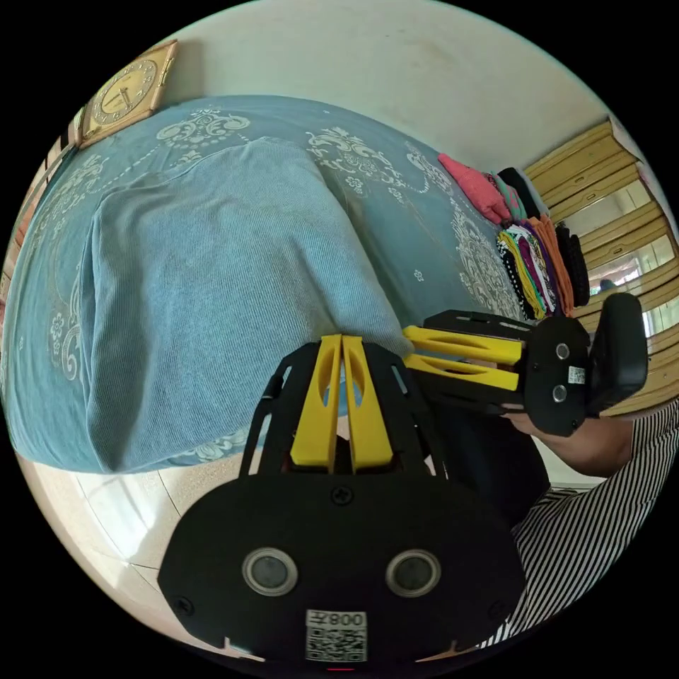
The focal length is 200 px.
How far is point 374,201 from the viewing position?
421 mm

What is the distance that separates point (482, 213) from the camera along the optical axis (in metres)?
0.796

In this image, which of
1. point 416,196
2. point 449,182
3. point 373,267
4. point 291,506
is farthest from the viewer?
point 449,182

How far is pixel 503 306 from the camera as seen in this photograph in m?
0.629

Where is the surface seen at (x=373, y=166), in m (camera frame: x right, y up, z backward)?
(0.095, 0.566, -0.477)

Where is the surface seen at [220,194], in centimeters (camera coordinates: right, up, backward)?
(-21.6, 26.1, -24.7)

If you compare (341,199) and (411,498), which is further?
(341,199)

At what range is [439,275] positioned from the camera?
0.457m

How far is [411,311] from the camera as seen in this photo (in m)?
0.382

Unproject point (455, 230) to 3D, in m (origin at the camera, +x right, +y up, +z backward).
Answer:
(0.403, 0.410, -0.580)

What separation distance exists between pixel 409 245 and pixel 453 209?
0.491m

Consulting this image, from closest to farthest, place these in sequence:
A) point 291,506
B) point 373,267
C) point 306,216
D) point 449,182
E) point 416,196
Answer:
point 291,506, point 306,216, point 373,267, point 416,196, point 449,182

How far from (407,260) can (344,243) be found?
0.736 feet

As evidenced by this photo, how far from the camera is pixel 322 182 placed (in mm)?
294

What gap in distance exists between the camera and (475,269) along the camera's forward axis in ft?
1.891

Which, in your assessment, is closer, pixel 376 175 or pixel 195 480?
pixel 376 175

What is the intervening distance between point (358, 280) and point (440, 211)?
24.15 inches

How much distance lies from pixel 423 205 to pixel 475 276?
0.297 m

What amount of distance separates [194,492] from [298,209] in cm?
120.1

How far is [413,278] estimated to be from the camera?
0.407 m

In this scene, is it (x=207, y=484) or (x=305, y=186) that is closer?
(x=305, y=186)

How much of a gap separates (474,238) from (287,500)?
0.963m

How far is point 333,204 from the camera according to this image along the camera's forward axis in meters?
0.273
